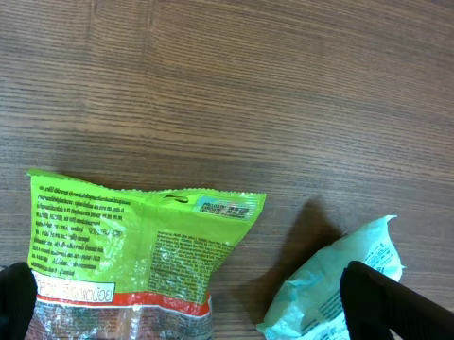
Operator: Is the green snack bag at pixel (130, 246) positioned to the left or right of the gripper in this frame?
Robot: Left
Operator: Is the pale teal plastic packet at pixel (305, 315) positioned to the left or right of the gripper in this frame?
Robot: Right
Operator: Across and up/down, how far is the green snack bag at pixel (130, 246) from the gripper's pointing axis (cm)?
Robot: Left by 3 centimetres, then down by 5 centimetres
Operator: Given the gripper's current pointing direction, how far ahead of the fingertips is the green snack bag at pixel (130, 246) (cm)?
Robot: 7 centimetres
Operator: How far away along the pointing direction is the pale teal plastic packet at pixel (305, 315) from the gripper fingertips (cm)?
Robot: 8 centimetres
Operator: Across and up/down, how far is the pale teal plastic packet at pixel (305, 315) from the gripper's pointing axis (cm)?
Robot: Right by 8 centimetres, then down by 11 centimetres
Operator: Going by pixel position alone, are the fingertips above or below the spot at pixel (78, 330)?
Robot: Above
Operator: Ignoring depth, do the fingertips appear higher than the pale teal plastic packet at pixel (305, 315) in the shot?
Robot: Yes
